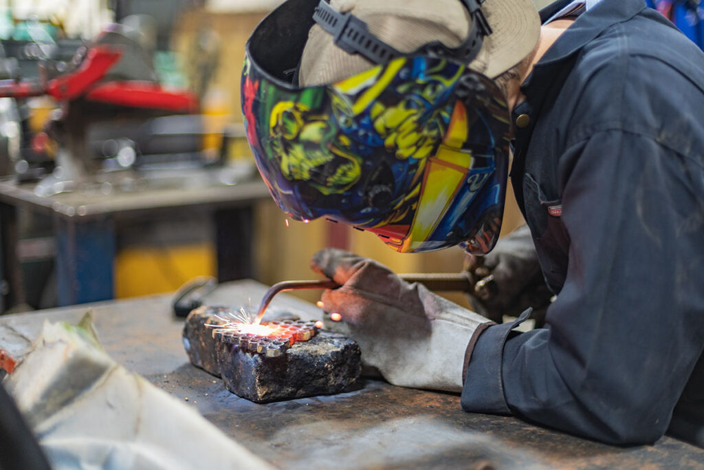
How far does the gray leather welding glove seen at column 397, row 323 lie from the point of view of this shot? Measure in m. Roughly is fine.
Approximately 1.3 meters.
